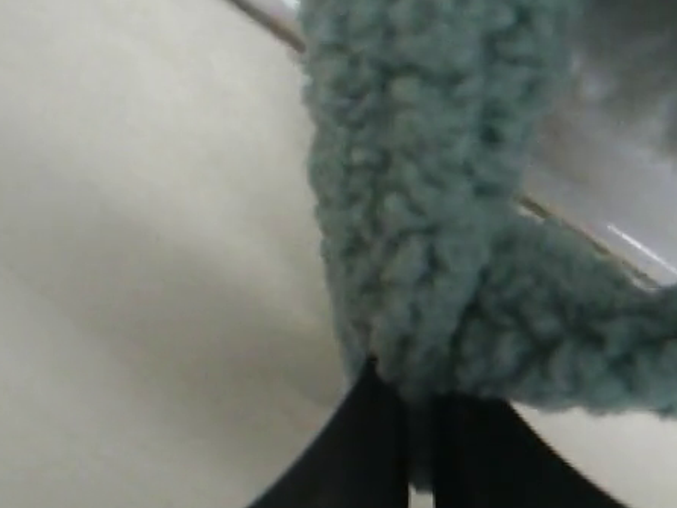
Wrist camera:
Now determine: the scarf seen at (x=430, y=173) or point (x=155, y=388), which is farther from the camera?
Point (x=155, y=388)
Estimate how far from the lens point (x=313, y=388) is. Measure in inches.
6.0 in
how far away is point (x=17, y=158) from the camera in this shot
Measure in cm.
14.5 cm
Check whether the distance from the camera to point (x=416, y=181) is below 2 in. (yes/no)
No
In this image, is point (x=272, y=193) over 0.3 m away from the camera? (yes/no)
No
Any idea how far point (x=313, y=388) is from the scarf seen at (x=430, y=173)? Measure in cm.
6.3 cm
